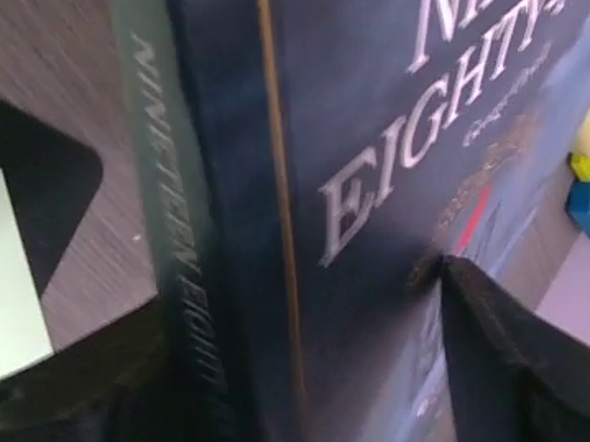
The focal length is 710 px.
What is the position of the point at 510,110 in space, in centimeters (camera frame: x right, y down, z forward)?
(4.1, -2.1, 13.1)

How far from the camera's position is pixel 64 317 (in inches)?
13.12

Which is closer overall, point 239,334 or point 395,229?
point 239,334

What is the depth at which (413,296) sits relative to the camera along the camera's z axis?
0.410ft

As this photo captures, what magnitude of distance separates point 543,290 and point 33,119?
524 millimetres

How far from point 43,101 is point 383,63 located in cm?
25.6

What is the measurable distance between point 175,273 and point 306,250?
0.015 metres

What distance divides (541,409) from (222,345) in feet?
0.116

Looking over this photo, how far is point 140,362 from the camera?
0.089 m

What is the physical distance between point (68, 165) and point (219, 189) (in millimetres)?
267

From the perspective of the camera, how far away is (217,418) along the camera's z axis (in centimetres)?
9.5

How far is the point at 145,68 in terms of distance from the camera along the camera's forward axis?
0.061 meters

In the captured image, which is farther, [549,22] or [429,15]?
[549,22]

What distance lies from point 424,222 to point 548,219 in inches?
22.80

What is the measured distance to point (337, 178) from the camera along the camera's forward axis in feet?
0.265

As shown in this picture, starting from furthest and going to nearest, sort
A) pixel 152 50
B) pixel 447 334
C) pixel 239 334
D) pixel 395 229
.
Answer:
pixel 447 334
pixel 395 229
pixel 239 334
pixel 152 50

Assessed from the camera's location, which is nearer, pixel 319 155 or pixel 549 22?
pixel 319 155

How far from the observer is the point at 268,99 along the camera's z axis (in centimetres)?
6.5

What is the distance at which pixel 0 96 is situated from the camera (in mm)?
291

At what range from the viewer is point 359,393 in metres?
0.117

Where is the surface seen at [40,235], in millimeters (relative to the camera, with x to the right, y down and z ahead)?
(-109, 6, 315)

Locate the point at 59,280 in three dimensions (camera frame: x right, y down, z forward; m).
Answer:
(-0.104, 0.026, 0.327)

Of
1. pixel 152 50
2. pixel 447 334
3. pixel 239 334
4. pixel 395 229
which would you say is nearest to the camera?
pixel 152 50
